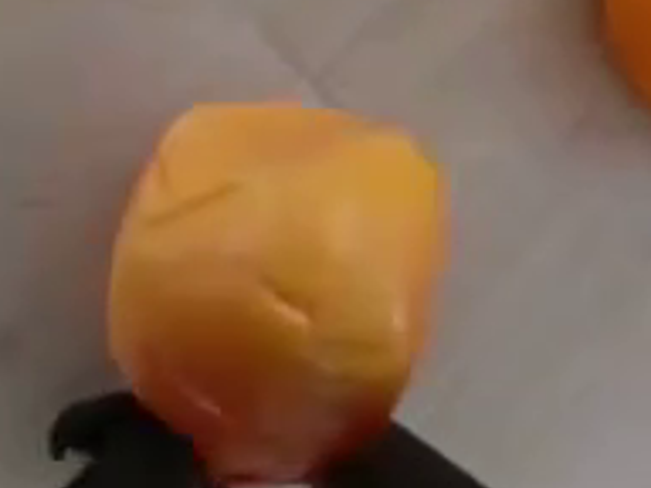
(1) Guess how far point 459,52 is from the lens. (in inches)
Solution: 4.2 in
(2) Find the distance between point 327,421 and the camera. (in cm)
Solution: 8.6 cm
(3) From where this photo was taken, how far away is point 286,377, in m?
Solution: 0.083 m
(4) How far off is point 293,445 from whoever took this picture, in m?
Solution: 0.087 m
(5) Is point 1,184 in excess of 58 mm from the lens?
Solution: yes
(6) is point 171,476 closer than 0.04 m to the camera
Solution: no
